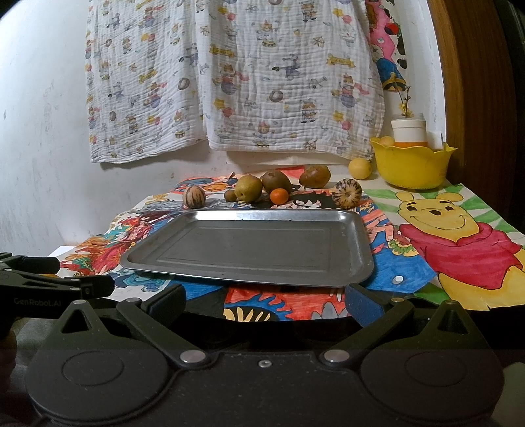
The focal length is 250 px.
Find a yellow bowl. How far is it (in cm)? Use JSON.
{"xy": [411, 168], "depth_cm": 42.0}
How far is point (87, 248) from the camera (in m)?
0.342
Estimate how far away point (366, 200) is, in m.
0.410
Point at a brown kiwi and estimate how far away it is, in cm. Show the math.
Location: (275, 180)
Opposite edges: (262, 181), (290, 181)
Size in the image = 290 - 262 = 28 px
Actual size ≈ 5.5 cm
Distance from the camera = focal length × actual size / size in the image = 250 × 5.5 / 28 = 49.1 cm
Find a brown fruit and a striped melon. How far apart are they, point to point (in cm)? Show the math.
Brown fruit: pixel (314, 176), depth ≈ 52.1 cm
Striped melon: pixel (194, 196), depth ≈ 48.1 cm
Gap in the image plane ≈ 25.7 cm
Depth gap = 52.1 - 48.1 = 4.0 cm
Straight-line distance = √(gap in the image plane² + depth gap²) = √(25.7² + 4.0²) = 26.0 cm
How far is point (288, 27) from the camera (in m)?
0.473
